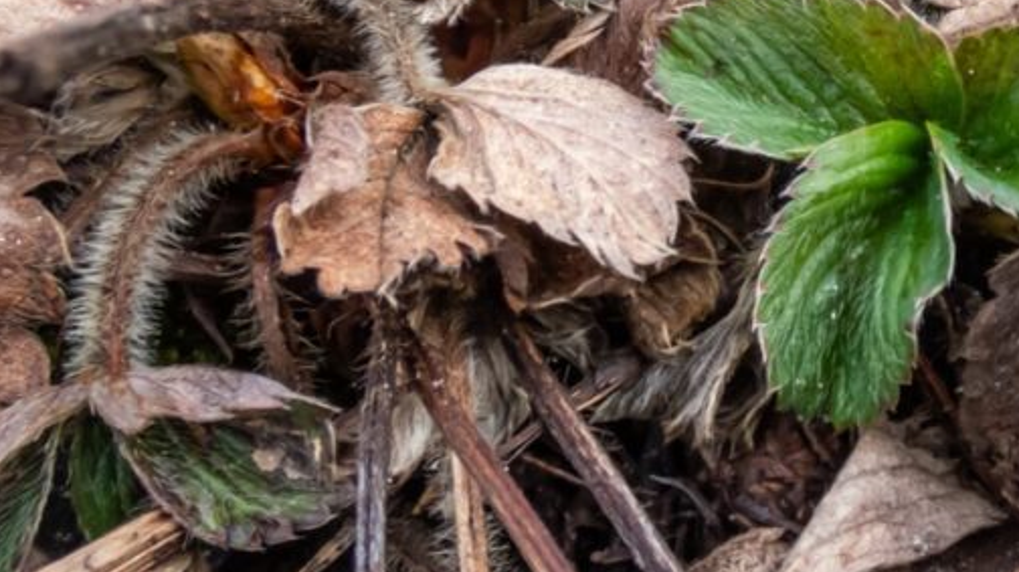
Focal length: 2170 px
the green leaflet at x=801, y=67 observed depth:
29.6 cm
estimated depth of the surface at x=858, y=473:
29.7 cm
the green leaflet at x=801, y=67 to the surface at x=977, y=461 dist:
6.0 cm
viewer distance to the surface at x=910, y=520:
29.5 cm
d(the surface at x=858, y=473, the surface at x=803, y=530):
1.1 cm
